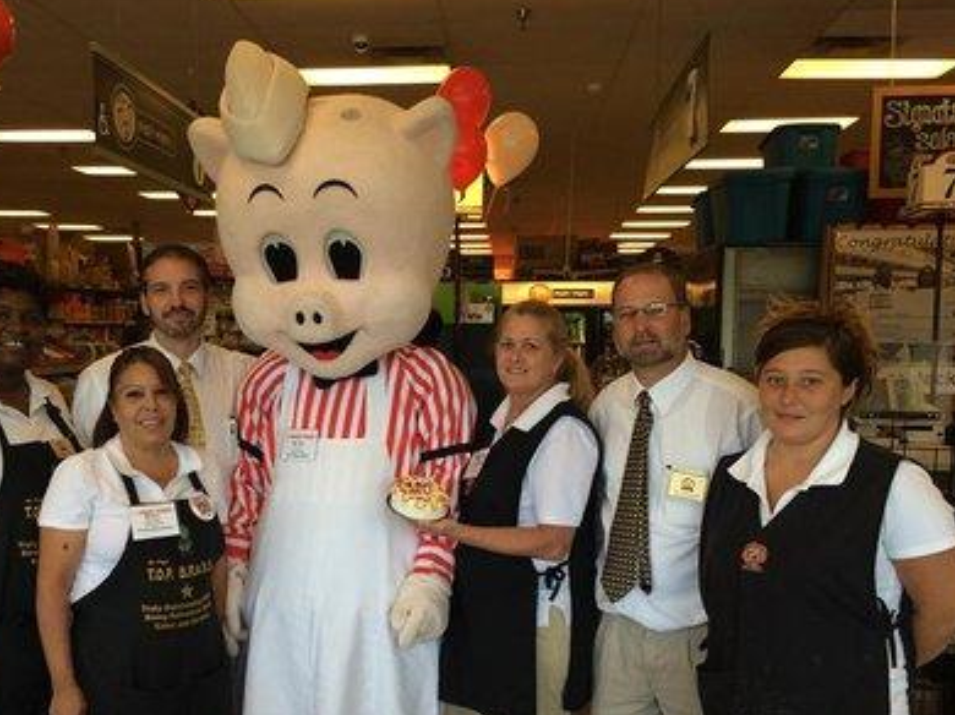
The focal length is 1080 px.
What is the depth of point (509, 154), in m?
4.62
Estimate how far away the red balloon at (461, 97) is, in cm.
327.1
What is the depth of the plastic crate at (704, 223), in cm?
612.5
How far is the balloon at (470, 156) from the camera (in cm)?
372.3
